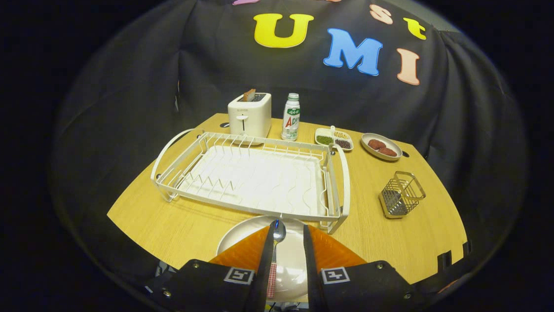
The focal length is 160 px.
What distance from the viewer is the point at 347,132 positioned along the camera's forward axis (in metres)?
0.71

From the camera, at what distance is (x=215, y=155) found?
1.615 ft

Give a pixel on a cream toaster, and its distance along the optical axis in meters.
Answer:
[249,115], 0.483 meters

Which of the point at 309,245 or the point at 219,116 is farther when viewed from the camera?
the point at 219,116

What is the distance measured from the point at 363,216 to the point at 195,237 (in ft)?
1.23

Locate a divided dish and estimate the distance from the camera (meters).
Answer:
(335,136), 0.625 meters

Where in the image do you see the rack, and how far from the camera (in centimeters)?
(253, 175), 41.9 centimeters

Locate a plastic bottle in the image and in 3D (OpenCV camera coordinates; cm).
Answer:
[290,117], at (4.5, -15.1, 53.2)

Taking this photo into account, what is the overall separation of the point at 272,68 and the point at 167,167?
711 millimetres

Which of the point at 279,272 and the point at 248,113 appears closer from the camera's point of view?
the point at 279,272

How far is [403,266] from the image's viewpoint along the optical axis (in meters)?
0.17

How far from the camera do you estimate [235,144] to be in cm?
55.0

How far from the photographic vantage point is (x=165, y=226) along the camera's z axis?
26.2 cm

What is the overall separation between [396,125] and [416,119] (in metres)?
0.17

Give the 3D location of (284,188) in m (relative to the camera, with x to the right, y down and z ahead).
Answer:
(0.017, 0.091, 0.382)

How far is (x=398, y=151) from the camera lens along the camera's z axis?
0.56 metres

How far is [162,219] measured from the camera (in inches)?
10.99

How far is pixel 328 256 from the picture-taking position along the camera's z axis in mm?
81

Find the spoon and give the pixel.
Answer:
(274, 257)

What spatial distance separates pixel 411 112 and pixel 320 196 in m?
0.93

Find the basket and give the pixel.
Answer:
(400, 195)

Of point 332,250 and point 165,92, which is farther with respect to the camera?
point 165,92

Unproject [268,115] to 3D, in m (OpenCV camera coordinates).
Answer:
(-0.033, -0.174, 0.586)
